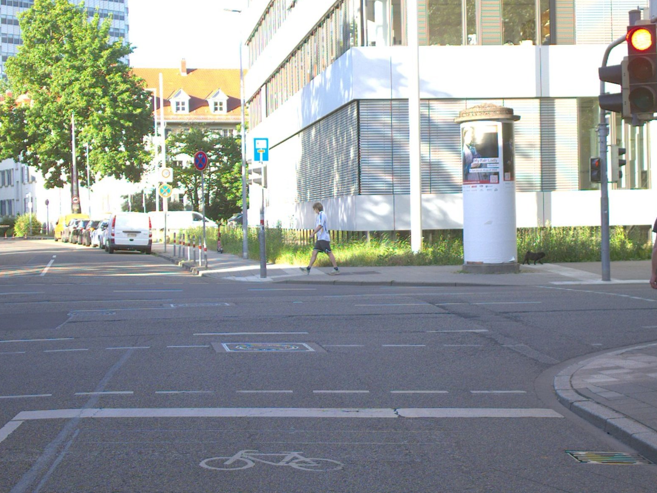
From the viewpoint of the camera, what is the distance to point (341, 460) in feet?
31.0

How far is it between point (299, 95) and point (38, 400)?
59.7 m

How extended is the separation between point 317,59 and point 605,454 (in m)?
53.1

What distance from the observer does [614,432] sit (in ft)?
35.6

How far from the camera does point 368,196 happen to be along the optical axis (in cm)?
4690

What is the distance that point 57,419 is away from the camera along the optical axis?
36.7 ft

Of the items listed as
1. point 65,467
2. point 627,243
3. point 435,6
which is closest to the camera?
point 65,467

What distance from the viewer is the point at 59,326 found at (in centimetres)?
2050

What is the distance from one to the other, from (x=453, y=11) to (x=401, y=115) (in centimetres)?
687

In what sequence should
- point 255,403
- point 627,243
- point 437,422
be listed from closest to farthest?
point 437,422, point 255,403, point 627,243

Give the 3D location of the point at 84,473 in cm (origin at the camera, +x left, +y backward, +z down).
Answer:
(148, -876, 137)

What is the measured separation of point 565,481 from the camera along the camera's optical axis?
8856 millimetres

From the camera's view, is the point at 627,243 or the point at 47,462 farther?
the point at 627,243

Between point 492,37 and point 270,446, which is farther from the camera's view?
point 492,37

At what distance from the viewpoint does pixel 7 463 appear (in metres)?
9.22

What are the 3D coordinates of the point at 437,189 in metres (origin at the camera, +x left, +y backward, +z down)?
(-3.59, -47.36, -1.86)

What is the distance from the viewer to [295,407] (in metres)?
11.9

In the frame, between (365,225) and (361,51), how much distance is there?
5.73 m

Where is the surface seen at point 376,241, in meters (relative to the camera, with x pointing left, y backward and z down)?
(-1.38, -41.07, -0.14)

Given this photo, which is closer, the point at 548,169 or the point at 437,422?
the point at 437,422

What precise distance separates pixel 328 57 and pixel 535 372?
45.5 metres

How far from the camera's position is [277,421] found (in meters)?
11.0

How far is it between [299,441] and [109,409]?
225 centimetres
